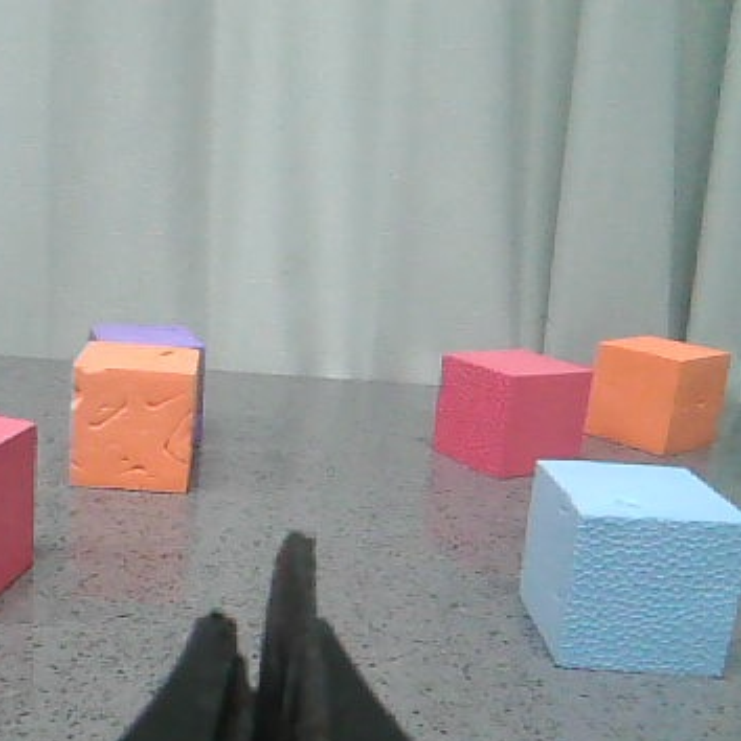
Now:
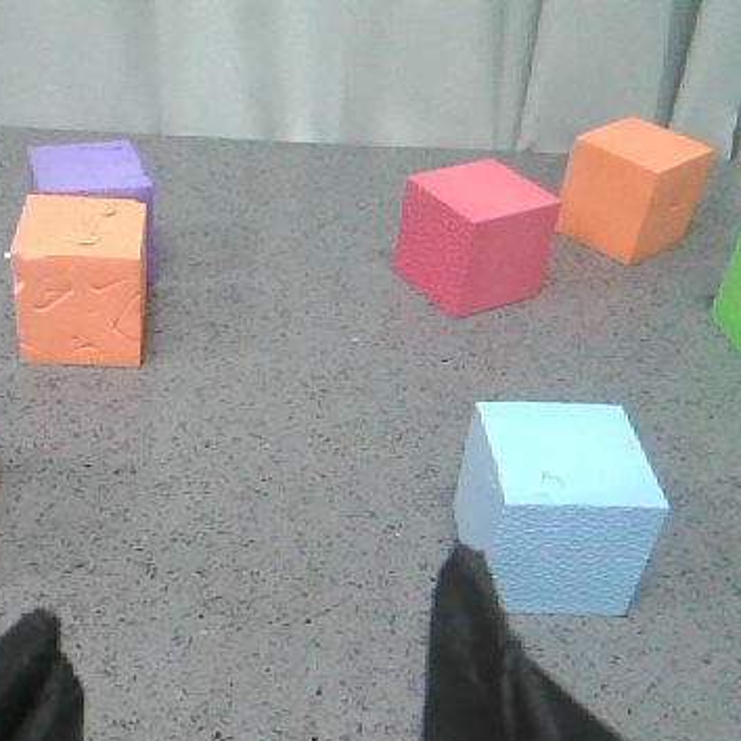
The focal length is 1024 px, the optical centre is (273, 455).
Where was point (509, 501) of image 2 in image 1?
[585, 514]
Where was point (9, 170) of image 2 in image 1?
[64, 381]
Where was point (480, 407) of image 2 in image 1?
[541, 463]
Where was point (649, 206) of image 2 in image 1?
[677, 394]
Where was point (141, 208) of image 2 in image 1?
[195, 353]
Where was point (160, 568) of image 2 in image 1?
hidden
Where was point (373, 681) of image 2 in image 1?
[451, 712]
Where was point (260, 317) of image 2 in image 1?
[305, 469]
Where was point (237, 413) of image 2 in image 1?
[286, 525]
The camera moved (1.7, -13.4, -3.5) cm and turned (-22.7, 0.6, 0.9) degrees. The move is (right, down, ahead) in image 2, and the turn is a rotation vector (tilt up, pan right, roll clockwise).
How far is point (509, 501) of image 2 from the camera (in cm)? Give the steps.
Same point in image 1: (585, 514)
Lens distortion: small
Corrected for the turn = (585, 514) rotated by (22.7, -0.6, -0.9) degrees = (589, 90)
Parallax in y = 90 - 501 = -411 px
Pixels from centre = 90 - 455 = -365 px
Depth = (focal length · move down - pixels from centre · move ahead) / parallax = (1024 · (-13.4) - (-365) · (-3.5)) / (-411) = (-13721.6 - 1277.5) / (-411) = -14999.1 / (-411) = 36.5 cm
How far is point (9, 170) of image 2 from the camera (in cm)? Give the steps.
Same point in image 1: (64, 381)
Lens distortion: small
Corrected for the turn = (64, 381) rotated by (22.7, -0.6, -0.9) degrees = (23, -60)
Parallax in y = -60 - 170 = -230 px
Pixels from centre = -60 - 455 = -515 px
Depth = (focal length · move down - pixels from centre · move ahead) / parallax = (1024 · (-13.4) - (-515) · (-3.5)) / (-230) = (-13721.6 - 1802.5) / (-230) = -15524.1 / (-230) = 67.5 cm
